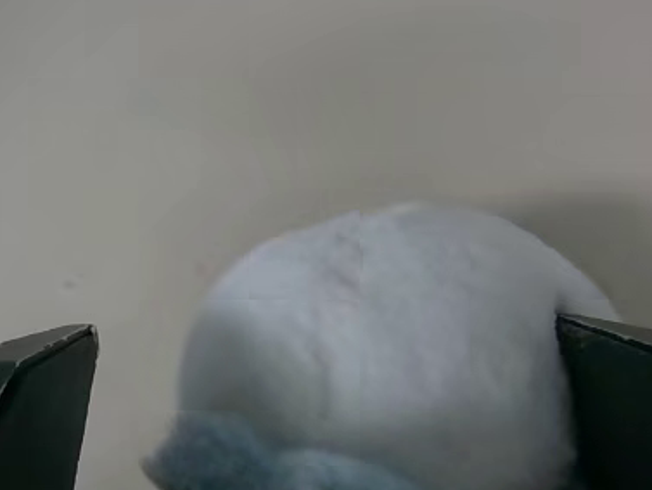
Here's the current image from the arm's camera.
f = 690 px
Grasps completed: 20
Q: What's the spatial distance between the small grey-white fluffy ball @ [386, 378] and the spot at [602, 298]?
A: 5 cm
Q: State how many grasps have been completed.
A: 20 grasps have been completed.
Q: Let me know the depth of the spot at [602, 298].
A: 11 cm
Q: At what distance from the camera does the spot at [377, 270] appear?
A: 9 cm
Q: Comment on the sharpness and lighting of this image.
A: The image is soft and blurry, with dim, muted lighting.
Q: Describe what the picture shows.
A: A rounded, fluffy white object with a fuzzy blue-grey part below it sits between two dark gripper fingers against a plain, pale surface.
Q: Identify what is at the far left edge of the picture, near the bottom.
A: It is a dark gripper finger with a worn, angled tip.
